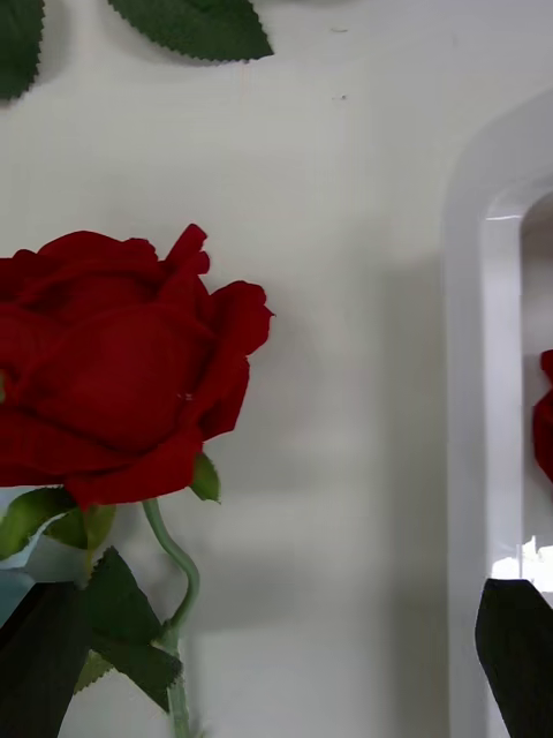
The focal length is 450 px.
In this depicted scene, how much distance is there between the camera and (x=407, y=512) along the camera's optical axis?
7.01 inches

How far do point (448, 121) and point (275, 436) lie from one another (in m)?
0.129

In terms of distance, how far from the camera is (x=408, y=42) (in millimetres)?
154

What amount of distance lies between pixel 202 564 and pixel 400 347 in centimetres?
11.4

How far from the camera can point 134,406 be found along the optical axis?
102 millimetres

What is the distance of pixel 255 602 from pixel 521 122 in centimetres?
20.6

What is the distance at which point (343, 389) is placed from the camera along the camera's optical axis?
0.559 feet

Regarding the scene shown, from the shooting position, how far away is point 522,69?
157 millimetres

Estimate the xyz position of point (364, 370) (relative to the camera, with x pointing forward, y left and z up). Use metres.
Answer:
(0.170, -0.035, 0.000)

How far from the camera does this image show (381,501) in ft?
0.581

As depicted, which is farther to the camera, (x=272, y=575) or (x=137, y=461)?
(x=272, y=575)

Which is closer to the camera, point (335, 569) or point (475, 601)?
point (475, 601)

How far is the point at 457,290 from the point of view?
0.166 meters

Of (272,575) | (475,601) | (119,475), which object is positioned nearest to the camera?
(119,475)

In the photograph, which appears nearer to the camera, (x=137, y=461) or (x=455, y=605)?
(x=137, y=461)

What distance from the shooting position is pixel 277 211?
16.0cm

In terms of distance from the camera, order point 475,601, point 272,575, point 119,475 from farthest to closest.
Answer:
point 272,575
point 475,601
point 119,475

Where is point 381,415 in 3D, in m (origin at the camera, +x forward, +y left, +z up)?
(0.172, -0.042, -0.017)

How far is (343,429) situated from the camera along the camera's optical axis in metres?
0.173

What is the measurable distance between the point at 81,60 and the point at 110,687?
23.8 centimetres

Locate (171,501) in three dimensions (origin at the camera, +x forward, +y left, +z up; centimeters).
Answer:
(17.4, 3.8, -5.0)

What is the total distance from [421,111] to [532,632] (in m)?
0.158

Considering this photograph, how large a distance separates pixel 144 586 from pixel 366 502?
0.094m
